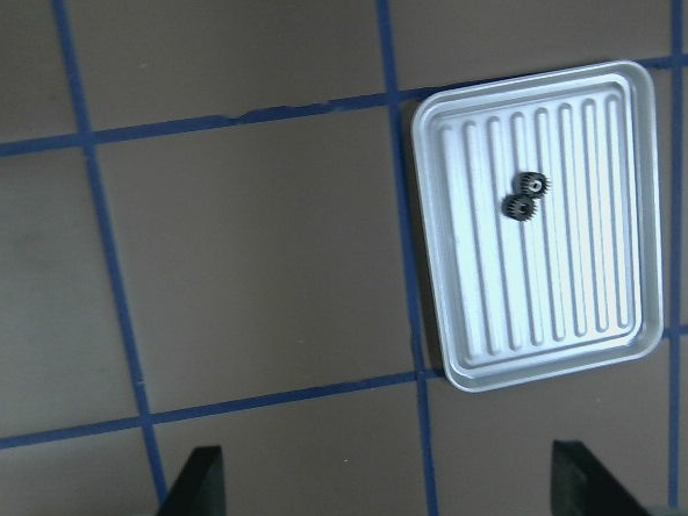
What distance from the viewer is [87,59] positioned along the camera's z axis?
409 mm

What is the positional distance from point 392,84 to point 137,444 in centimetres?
37.7

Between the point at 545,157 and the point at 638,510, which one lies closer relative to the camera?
the point at 638,510

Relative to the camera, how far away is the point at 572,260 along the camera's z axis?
472mm

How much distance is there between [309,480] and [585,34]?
17.74 inches

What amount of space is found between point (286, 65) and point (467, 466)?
39.0cm

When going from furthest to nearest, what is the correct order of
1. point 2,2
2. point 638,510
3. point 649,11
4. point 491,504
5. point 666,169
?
1. point 491,504
2. point 666,169
3. point 649,11
4. point 2,2
5. point 638,510

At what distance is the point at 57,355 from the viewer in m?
0.453

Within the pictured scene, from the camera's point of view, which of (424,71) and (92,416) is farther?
(92,416)

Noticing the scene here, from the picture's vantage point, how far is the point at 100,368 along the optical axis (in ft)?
1.503

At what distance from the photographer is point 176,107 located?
1.382ft

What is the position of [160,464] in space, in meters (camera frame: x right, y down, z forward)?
(-0.163, 0.184, 0.480)

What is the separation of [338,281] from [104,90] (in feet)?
0.779

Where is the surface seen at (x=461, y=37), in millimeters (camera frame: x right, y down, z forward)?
(93, -174, 429)

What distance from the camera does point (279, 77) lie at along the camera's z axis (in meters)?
0.423

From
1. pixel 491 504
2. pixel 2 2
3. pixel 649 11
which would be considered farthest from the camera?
pixel 491 504

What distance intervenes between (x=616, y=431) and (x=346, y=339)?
27.7 centimetres

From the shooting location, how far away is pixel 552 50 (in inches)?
17.19

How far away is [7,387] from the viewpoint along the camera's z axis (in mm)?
455

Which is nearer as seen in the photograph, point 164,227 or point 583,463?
point 583,463

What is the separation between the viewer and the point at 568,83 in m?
0.441

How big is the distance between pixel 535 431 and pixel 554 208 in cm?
20.9

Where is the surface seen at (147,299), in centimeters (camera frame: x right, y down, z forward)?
(-16.4, 3.4, 44.9)
